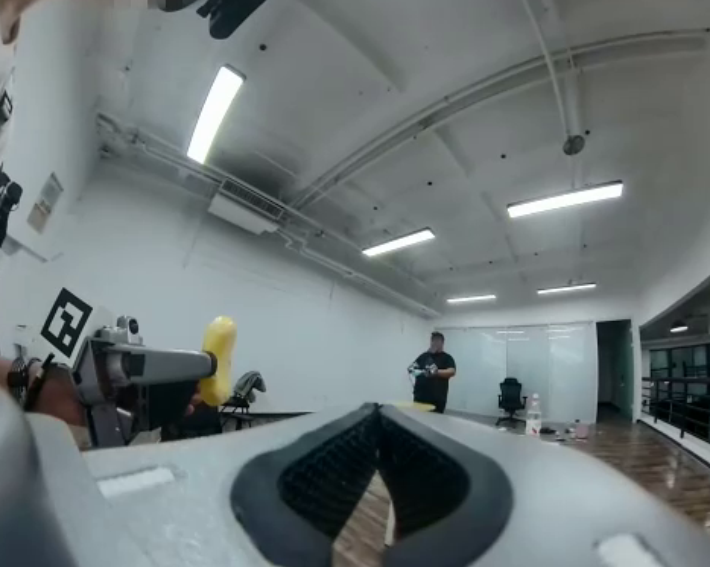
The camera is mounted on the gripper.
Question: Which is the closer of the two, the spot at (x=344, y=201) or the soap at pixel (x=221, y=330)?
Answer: the soap at pixel (x=221, y=330)

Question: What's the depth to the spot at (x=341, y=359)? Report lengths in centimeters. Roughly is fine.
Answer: 450 cm

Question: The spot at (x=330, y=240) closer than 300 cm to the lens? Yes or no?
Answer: no

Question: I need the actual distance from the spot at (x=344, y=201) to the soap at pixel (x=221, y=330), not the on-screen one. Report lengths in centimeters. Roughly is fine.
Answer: 382 cm

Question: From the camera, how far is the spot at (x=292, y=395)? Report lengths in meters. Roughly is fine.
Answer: 3.71 m

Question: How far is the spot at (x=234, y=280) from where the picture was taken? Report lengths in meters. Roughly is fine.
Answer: 3.43 m

